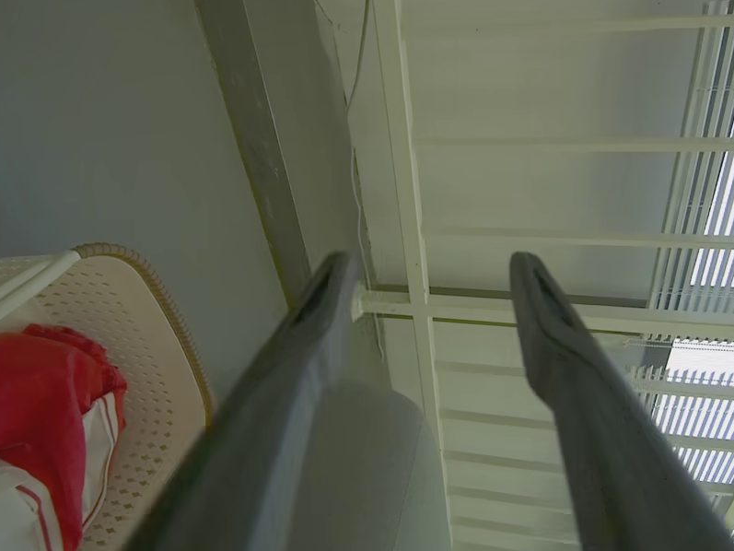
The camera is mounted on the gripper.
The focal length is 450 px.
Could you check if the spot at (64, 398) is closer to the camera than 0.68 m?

Yep.

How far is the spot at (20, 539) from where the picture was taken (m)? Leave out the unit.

0.371

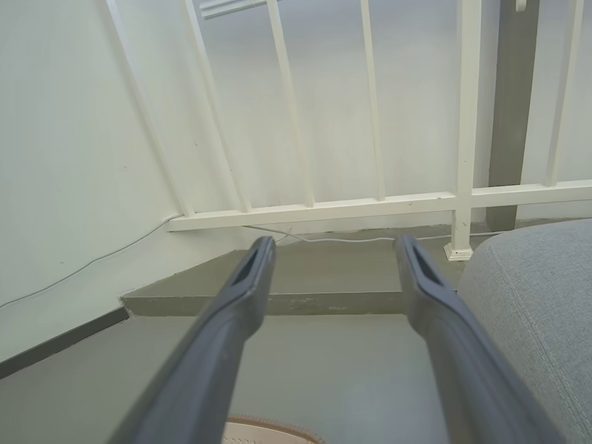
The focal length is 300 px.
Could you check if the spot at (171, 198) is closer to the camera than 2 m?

Yep.

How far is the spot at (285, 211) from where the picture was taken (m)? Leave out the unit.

0.841

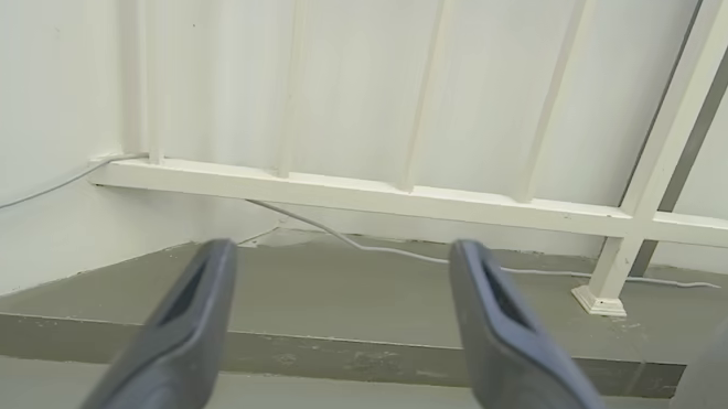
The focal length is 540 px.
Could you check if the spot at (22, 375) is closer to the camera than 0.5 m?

Nope.

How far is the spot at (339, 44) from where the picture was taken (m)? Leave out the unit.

0.973

